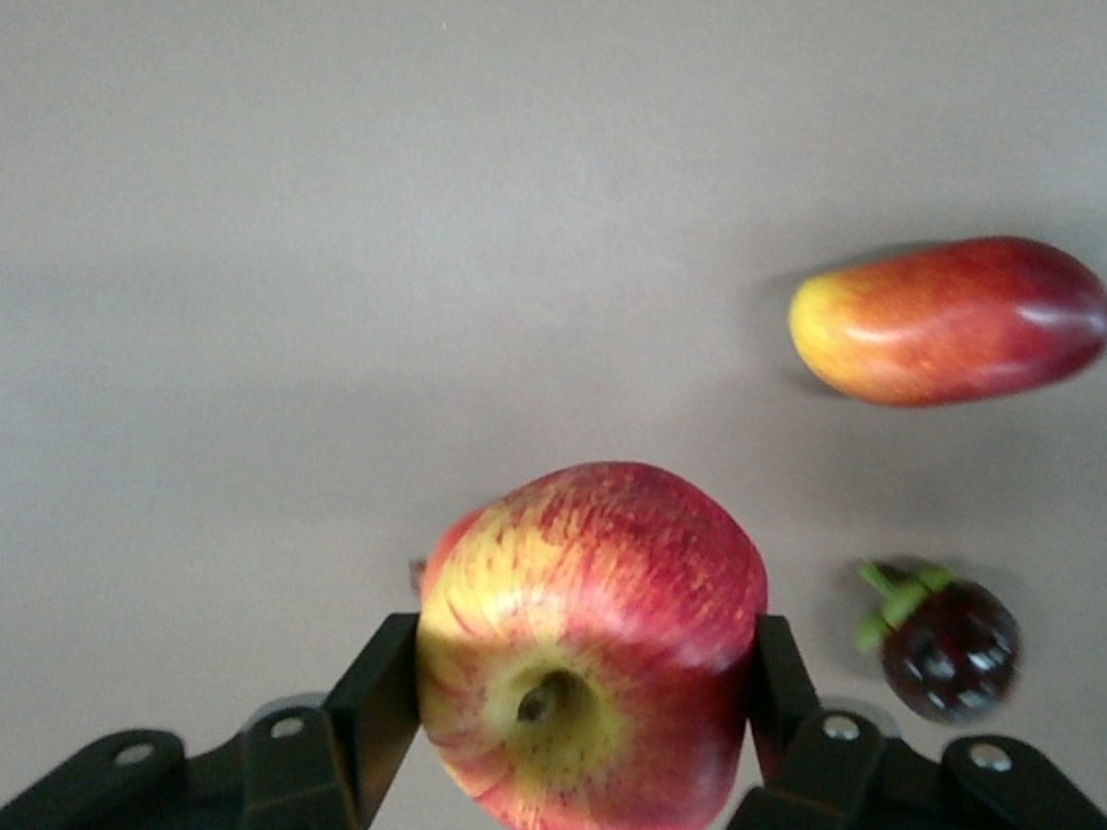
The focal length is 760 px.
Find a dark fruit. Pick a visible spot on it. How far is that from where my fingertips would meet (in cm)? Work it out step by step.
Where the fingertips would meet: pixel (584, 672), depth: about 16.4 cm
Dark fruit: pixel (943, 632), depth: about 31.7 cm
Ahead = object depth - fingertip depth = 31.7 - 16.4 = 15.3 cm
Right of the fingertips: about 14.0 cm
Down from the fingertips: about 4.2 cm
Straight-line distance = sqrt(ahead^2 + right^2 + down^2) = sqrt(15.3^2 + 14.0^2 + 4.2^2) = 21.2 cm
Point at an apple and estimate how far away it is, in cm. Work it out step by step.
Pixel: (593, 603)
Edge pixels: (417, 654), (748, 654)
Apparent span = 748 - 417 = 331 px
True span: about 6.3 cm
Depth = focal length * true span / apparent span = 760 * 6.3 / 331 = 14.5 cm
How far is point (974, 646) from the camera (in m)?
0.31
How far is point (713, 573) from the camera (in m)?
0.14
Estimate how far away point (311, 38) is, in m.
0.36
